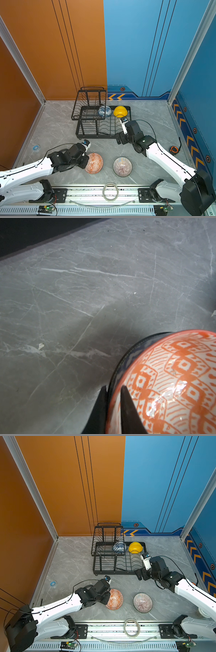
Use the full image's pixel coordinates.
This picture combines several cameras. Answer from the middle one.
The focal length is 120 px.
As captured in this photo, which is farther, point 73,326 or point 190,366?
point 73,326

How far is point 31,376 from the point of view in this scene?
149 mm

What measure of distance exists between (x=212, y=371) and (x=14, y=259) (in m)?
0.253

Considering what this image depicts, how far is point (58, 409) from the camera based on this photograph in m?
0.149

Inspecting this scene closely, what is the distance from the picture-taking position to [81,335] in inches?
6.19

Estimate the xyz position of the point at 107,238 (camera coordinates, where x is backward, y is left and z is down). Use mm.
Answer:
(-169, 0, -115)

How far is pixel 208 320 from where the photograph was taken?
0.173 meters

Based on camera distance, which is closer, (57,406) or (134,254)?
(57,406)

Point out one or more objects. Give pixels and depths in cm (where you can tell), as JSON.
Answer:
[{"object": "dark blue bowl", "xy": [122, 360]}, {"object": "orange bowl", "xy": [189, 382], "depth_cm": 12.7}]

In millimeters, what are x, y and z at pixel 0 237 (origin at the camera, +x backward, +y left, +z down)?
(-117, 100, -78)

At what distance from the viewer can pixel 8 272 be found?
15.5 centimetres

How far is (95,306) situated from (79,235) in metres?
0.094

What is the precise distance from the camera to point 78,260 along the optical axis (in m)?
0.163

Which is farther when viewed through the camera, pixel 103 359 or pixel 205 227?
pixel 205 227

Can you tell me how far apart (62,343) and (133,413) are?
0.115 m

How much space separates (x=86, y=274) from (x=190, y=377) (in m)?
0.168

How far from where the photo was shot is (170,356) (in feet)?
0.405

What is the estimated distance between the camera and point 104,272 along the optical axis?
6.51 inches
